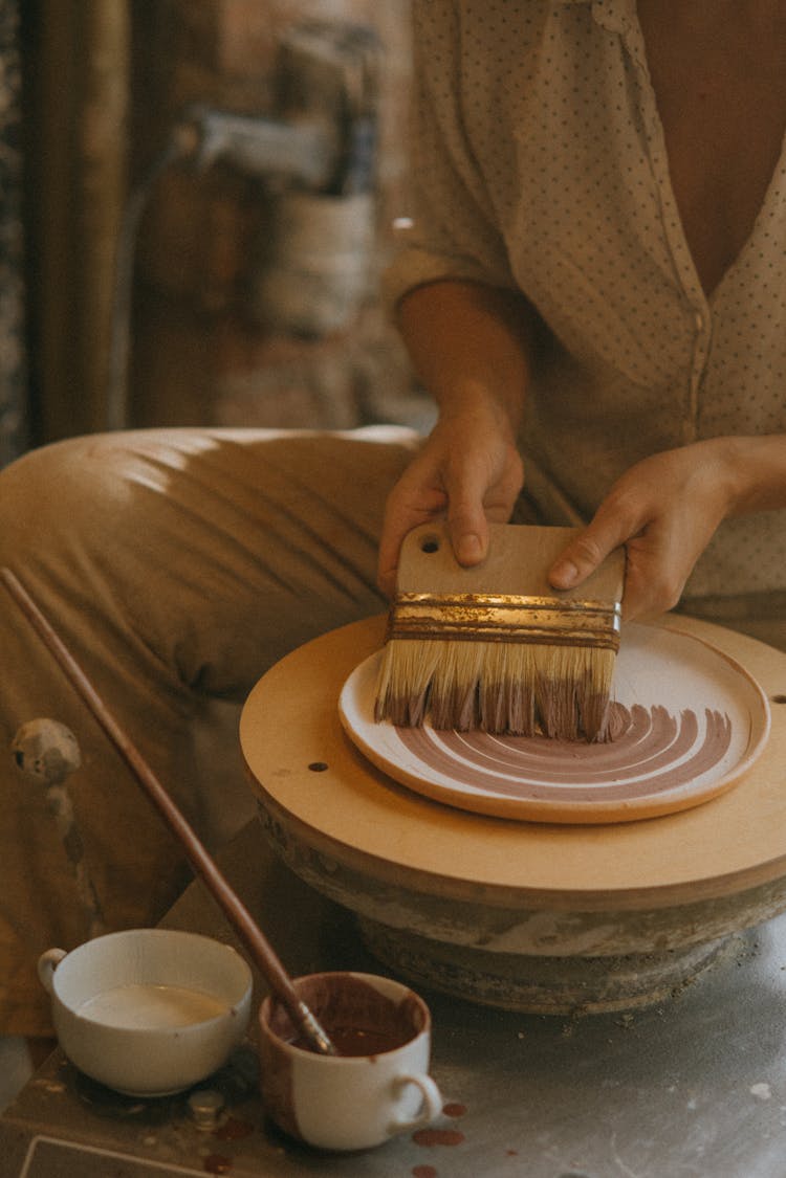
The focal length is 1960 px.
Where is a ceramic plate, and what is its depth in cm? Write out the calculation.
Location: (584, 780)
Edge pixels: (378, 765), (767, 719)
Span in pixels = sqrt((767 - 378)^2 + (765 - 719)^2) = 392 px
Real span: about 20.9 cm
Depth = focal length * real span / span in pixels = 1960 * 20.9 / 392 = 104.5 cm
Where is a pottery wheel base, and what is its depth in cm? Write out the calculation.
Location: (541, 973)
Edge pixels: (368, 949), (693, 980)
Span in pixels = sqrt((693 - 368)^2 + (980 - 949)^2) = 326 px
Real span: about 17.1 cm
Depth = focal length * real span / span in pixels = 1960 * 17.1 / 326 = 102.8 cm
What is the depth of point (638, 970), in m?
1.023
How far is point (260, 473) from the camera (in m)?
1.323
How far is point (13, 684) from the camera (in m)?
1.219
